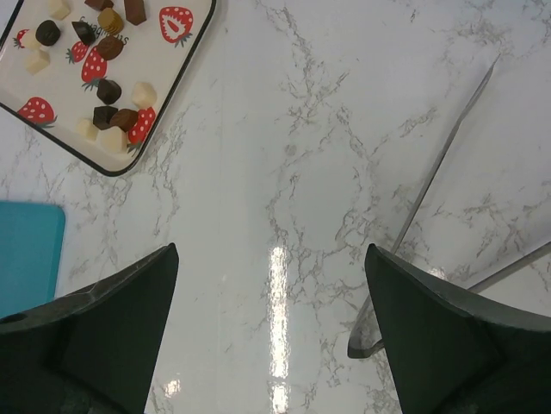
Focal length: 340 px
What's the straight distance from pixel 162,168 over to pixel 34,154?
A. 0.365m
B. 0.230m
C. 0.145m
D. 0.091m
B
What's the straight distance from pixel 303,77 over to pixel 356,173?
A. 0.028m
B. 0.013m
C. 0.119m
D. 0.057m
C
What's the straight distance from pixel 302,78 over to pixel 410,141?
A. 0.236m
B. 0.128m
B
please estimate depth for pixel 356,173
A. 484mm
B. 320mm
B
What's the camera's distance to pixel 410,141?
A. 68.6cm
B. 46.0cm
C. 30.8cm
C
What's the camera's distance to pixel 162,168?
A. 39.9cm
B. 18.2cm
A
